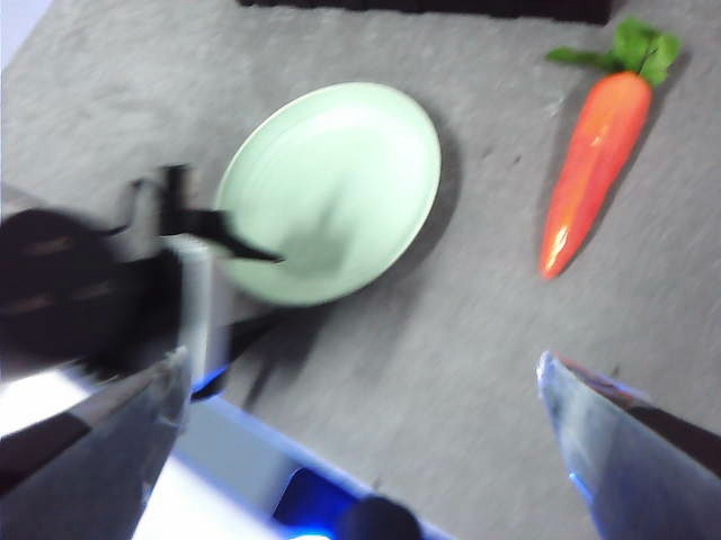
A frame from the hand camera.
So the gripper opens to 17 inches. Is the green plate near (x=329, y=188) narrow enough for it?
yes
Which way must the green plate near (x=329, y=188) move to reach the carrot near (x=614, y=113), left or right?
right
